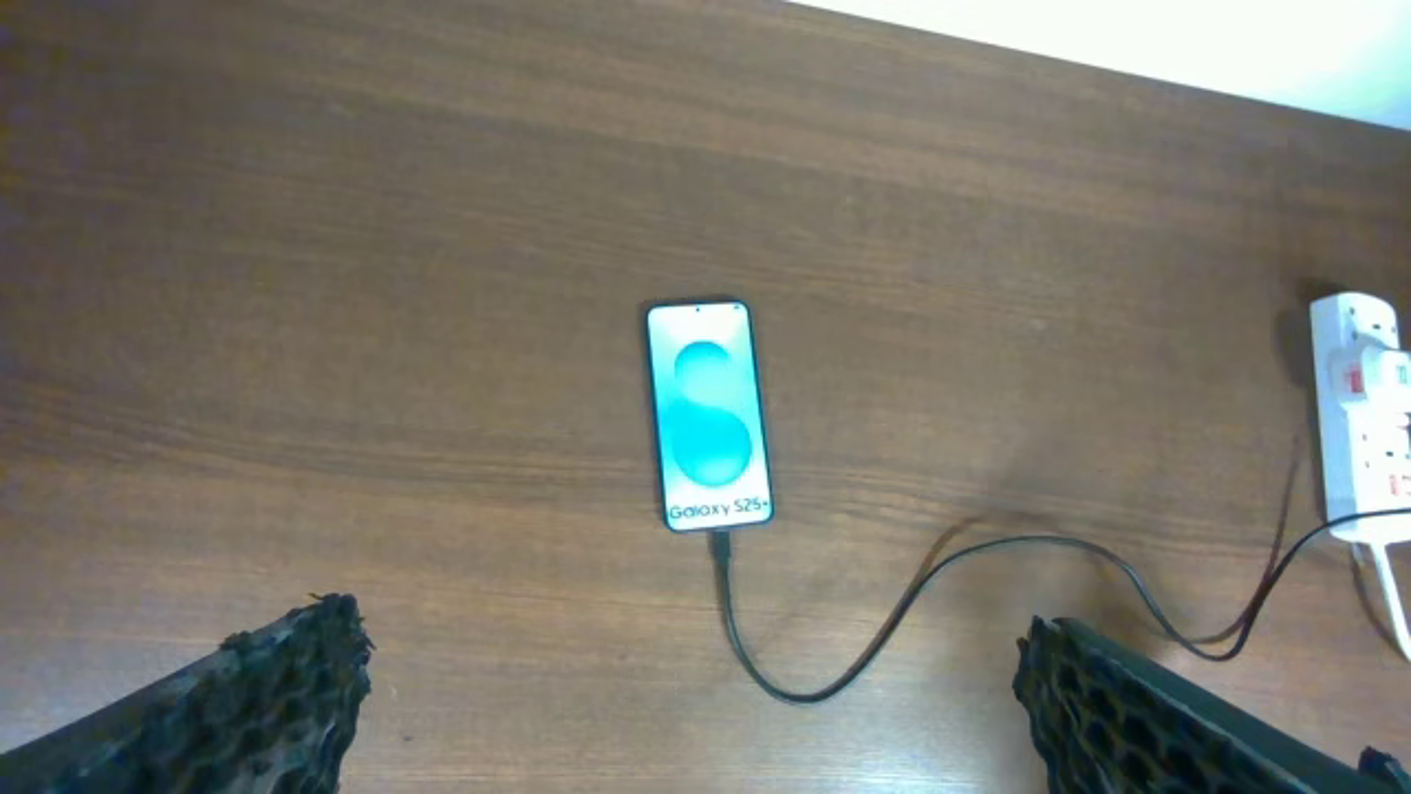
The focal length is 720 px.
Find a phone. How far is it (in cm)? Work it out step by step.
Pixel: (713, 451)
Endpoints: (696, 303), (720, 526)
Span in the image = sqrt((720 - 696)^2 + (526 - 303)^2) = 224 px
Physical span ≈ 15.8 cm
Distance = focal length * physical span / span in the image = 720 * 15.8 / 224 = 50.8 cm
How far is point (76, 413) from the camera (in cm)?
43.6
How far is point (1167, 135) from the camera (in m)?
0.63
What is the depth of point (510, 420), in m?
0.48
